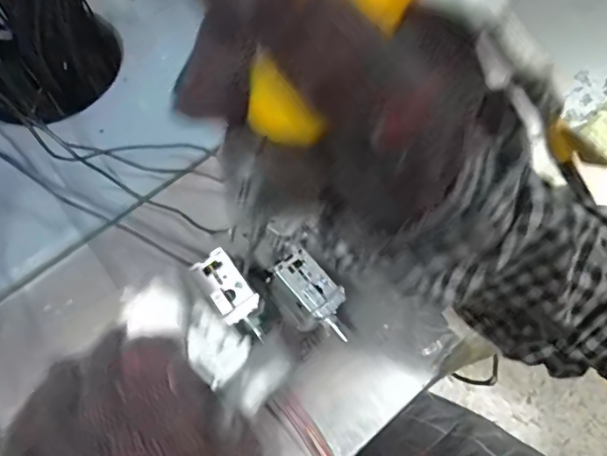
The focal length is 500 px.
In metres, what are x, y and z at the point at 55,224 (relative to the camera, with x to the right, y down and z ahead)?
(-0.182, -0.003, 0.365)

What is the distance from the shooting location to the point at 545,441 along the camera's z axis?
1.187m

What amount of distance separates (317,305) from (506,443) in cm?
36.7

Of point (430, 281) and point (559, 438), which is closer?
point (430, 281)

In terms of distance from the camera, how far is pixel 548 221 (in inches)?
8.39

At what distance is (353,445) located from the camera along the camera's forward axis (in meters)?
0.301

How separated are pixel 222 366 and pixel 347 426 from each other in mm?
115

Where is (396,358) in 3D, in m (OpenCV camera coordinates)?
(0.060, 0.083, 0.318)

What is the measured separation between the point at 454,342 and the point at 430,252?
0.470 ft

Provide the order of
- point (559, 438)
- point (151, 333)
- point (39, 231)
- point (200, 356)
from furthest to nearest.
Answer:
point (559, 438) → point (39, 231) → point (200, 356) → point (151, 333)

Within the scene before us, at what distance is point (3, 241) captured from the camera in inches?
14.10

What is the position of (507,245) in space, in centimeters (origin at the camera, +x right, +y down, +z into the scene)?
(8.7, 0.7, 21.2)

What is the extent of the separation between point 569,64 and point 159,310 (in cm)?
48.7

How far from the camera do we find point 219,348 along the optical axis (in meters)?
0.233

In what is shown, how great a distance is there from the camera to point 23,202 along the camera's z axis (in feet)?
1.211

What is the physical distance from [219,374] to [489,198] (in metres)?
0.141

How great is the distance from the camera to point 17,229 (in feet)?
1.189

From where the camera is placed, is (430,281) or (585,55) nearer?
(430,281)

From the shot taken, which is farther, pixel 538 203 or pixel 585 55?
pixel 585 55

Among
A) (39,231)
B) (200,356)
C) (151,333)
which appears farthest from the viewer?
(39,231)

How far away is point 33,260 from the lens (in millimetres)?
352

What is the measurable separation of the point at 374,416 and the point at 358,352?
0.040m

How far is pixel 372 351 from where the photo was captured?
32.0cm
